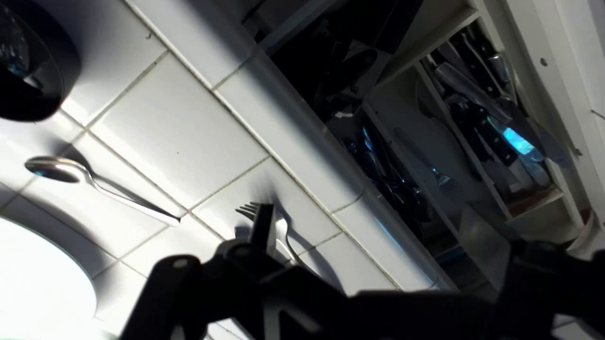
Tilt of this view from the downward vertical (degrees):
33
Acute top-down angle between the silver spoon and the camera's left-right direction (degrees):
44
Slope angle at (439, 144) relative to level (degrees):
8
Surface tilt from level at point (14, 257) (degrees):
2
